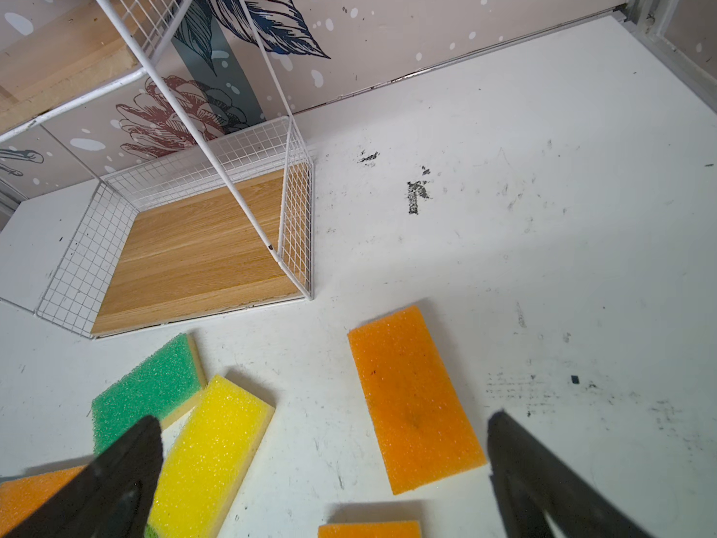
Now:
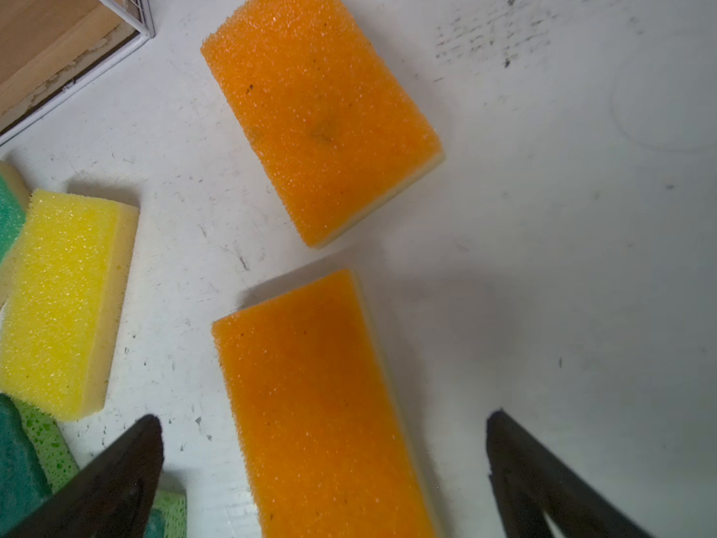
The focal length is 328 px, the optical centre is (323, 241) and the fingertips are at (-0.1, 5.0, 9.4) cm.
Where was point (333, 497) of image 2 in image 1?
out of view
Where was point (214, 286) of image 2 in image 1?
[316, 491]
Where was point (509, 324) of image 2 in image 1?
out of view
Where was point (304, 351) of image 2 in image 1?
out of view
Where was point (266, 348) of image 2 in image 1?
out of view
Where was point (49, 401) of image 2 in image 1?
out of view
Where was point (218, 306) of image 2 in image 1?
[315, 508]
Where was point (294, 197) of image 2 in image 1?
[390, 457]
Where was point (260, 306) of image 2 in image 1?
[354, 526]
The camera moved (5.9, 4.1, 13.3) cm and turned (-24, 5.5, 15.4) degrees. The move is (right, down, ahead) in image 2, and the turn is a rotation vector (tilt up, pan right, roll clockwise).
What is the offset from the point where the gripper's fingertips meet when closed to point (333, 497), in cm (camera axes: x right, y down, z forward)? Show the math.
Match in image 1: out of view, so can't triangulate
Estimated depth: about 13.0 cm
Right of the camera: about 0.4 cm
Down from the camera: about 9.5 cm
From the fingertips = (right, down, depth) - fingertips = (0.4, 9.5, 13.0) - (-0.1, 5.0, 9.4) = (0.5, 4.5, 3.6) cm
Between the fingers? no
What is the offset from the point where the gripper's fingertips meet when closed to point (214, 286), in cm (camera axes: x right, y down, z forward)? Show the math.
Match in image 1: (316, 491)
Lens distortion: small
Corrected for the turn = (316, 491) rotated by (24, -5.5, -15.4) degrees = (327, 318)
Parallax in x = 327 - 214 = 113 px
Pixels from centre = 327 - 323 = 4 px
Depth = (focal length * move right - pixels from centre * move ahead) / parallax = (328 * 5.9 - 4 * 13.3) / 113 = (1935.2 - 53.2) / 113 = 1882 / 113 = 16.7 cm
Right of the camera: about -5.6 cm
Down from the camera: about 2.1 cm
From the fingertips = (right, down, depth) - fingertips = (-5.6, 2.1, 16.7) - (-0.1, 5.0, 9.4) = (-5.5, -2.9, 7.3) cm
Between the fingers? no
